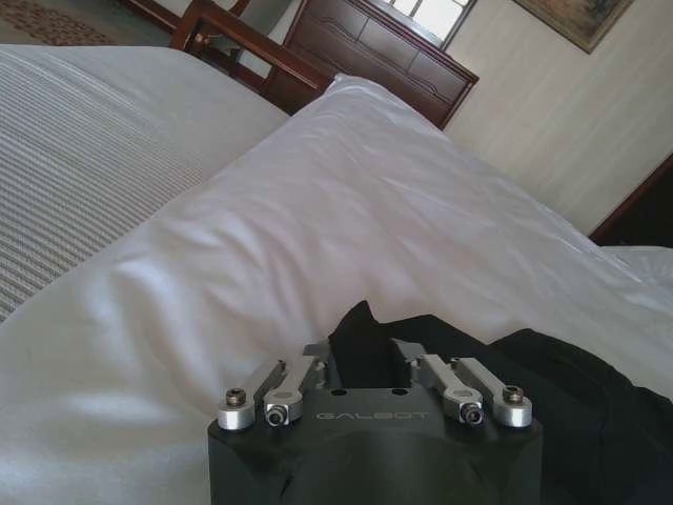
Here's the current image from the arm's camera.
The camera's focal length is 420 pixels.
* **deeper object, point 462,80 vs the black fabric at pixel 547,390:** point 462,80
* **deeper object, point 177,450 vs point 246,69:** point 246,69
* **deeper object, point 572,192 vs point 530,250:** point 572,192
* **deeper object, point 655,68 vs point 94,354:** point 655,68
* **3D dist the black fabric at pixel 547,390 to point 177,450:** 0.20 m
